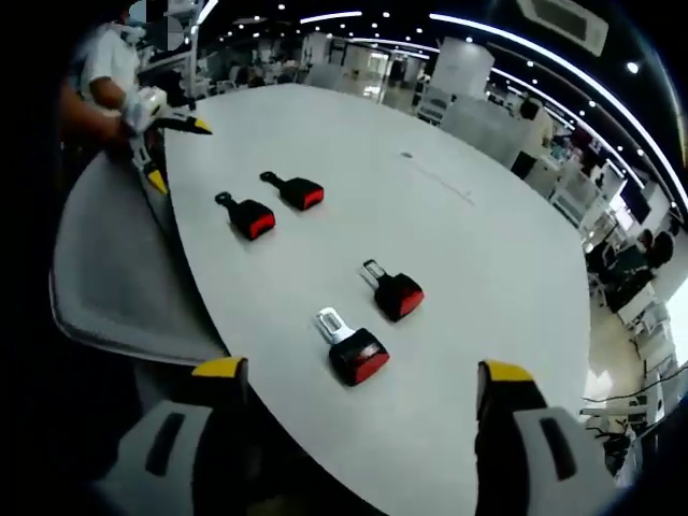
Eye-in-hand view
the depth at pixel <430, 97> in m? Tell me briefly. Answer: Maybe 2.339 meters.
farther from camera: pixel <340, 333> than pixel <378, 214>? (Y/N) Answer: N
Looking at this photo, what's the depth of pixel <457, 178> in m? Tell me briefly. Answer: 0.582 meters, roughly.
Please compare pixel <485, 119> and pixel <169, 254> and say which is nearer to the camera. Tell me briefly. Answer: Pixel <169, 254>, by the look of it.
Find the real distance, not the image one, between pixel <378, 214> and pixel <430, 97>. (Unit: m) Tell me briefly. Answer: Straight line: 3.097 meters.
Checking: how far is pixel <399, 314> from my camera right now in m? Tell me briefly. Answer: Pixel <399, 314> sits about 0.257 meters away.
